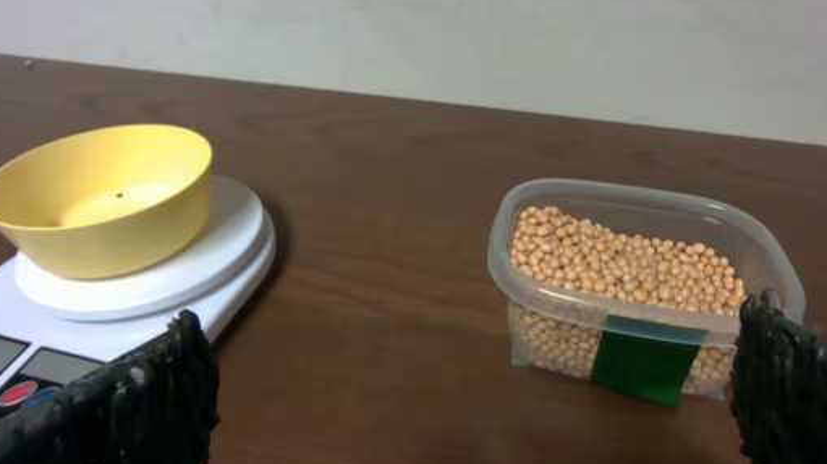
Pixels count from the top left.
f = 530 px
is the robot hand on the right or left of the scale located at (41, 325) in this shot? right
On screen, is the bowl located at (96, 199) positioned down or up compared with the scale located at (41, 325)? up
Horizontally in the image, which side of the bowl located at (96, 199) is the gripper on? right
